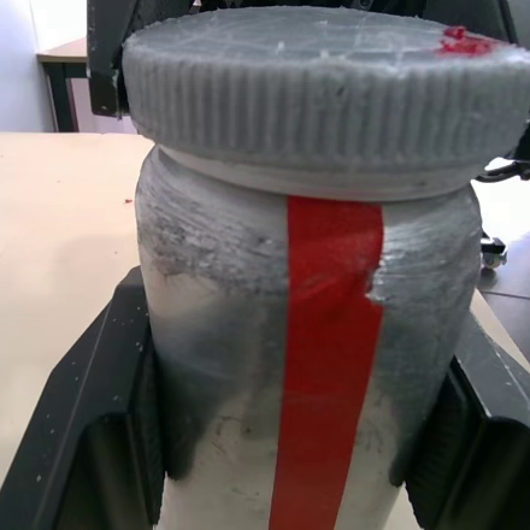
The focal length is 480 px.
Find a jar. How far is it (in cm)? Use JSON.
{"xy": [300, 348], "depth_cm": 5.5}
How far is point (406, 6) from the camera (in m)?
0.108
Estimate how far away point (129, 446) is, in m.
0.059
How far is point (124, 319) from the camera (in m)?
0.069
